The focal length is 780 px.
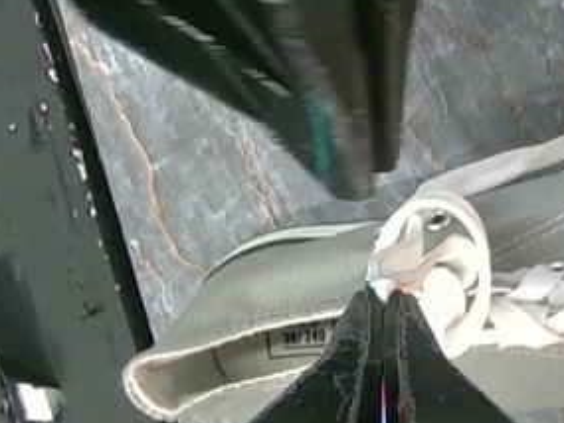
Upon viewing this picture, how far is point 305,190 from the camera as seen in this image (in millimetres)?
285

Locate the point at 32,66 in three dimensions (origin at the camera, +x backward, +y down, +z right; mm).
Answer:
(-315, -56, -95)

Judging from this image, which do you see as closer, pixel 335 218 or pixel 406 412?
pixel 406 412

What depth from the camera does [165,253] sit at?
308 millimetres

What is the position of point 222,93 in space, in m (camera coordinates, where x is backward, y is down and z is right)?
(-0.170, -0.025, -0.012)

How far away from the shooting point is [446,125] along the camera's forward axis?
0.264 metres

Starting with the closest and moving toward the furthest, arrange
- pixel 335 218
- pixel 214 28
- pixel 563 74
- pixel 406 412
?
pixel 406 412
pixel 214 28
pixel 563 74
pixel 335 218

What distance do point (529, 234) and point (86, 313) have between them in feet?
0.609

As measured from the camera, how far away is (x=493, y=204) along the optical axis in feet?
0.731

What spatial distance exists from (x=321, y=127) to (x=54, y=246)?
0.195 meters

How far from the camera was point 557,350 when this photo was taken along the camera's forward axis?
21.8cm

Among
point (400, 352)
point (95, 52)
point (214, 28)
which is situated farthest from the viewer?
point (95, 52)

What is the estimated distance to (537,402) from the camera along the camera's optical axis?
0.231 m

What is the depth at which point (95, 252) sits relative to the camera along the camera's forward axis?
318 mm

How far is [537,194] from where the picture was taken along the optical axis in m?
0.218

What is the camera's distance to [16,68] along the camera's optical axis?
1.040 feet

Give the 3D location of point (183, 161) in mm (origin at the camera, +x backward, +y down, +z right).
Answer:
(-300, -19, -36)

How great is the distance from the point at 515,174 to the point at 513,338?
5.7 centimetres

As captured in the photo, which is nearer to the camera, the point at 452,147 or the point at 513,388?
the point at 513,388

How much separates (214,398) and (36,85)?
0.498 ft

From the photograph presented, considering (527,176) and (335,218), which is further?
(335,218)

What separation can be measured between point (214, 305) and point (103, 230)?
0.091 metres

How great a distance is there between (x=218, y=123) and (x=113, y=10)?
0.138 m
